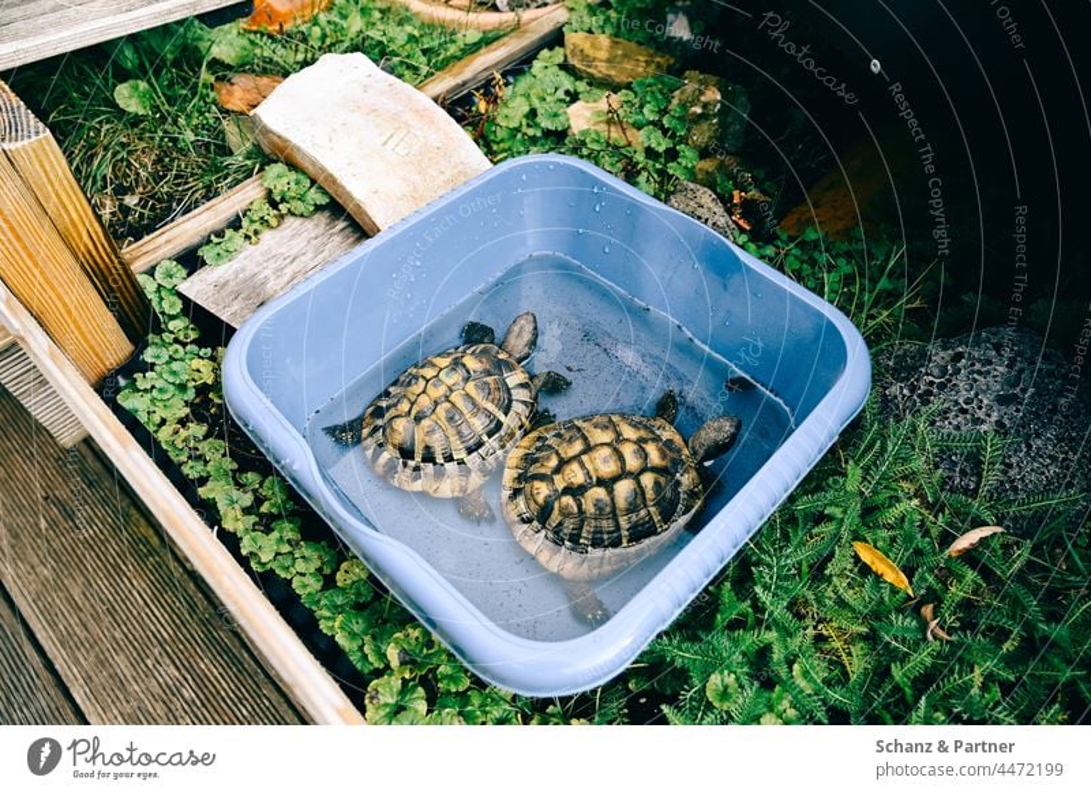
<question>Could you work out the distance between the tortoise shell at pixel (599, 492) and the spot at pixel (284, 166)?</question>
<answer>The actual distance between the tortoise shell at pixel (599, 492) and the spot at pixel (284, 166) is close to 379 mm.</answer>
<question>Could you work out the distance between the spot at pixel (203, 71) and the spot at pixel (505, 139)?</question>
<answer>The actual distance between the spot at pixel (203, 71) and the spot at pixel (505, 139) is close to 264 mm.</answer>
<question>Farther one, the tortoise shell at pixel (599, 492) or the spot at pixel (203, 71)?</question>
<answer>Looking at the tortoise shell at pixel (599, 492) and the spot at pixel (203, 71), the one further back is the spot at pixel (203, 71).</answer>
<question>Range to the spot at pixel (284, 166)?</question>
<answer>The spot at pixel (284, 166) sits 808 mm from the camera.</answer>
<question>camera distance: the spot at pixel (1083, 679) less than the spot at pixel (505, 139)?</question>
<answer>Yes.</answer>
